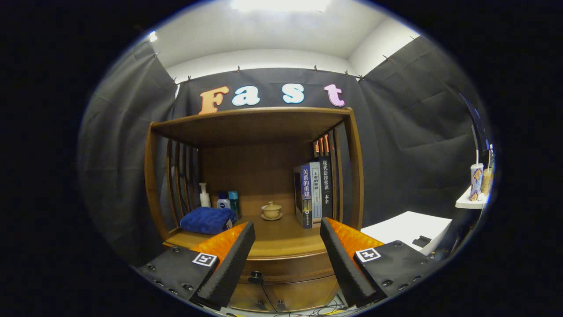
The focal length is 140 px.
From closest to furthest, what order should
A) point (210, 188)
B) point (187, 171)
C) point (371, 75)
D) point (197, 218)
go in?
point (197, 218), point (187, 171), point (210, 188), point (371, 75)

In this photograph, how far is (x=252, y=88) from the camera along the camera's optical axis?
121.8 centimetres

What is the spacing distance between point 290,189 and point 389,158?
3.154 feet

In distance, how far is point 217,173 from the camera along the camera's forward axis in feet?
2.083

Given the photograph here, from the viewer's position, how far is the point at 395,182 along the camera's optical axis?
3.082ft

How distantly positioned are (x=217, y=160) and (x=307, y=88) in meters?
1.279

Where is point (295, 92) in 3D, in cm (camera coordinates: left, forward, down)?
(-10.1, 130.2, -83.9)

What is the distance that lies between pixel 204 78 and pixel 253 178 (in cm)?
146.4

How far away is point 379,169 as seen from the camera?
1.057 metres

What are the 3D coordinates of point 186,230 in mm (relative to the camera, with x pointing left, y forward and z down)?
(365, 377, 279)

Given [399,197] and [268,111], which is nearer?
[268,111]

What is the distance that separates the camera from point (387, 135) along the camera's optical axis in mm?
1042

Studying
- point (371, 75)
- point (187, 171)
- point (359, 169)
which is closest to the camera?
point (359, 169)

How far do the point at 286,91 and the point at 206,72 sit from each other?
105.8cm

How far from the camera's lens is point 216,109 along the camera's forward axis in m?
1.110

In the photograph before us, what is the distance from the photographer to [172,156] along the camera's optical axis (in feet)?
1.339

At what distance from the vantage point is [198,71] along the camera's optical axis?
1.163 metres

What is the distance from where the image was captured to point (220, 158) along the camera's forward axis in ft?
2.114

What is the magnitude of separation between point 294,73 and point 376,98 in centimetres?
97.0

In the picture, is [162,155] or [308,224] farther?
[162,155]

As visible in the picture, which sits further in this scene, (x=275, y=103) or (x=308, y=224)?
(x=275, y=103)

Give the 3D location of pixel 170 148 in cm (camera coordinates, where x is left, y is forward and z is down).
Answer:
(40.0, 37.7, -6.4)

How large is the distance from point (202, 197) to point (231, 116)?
45.6 centimetres
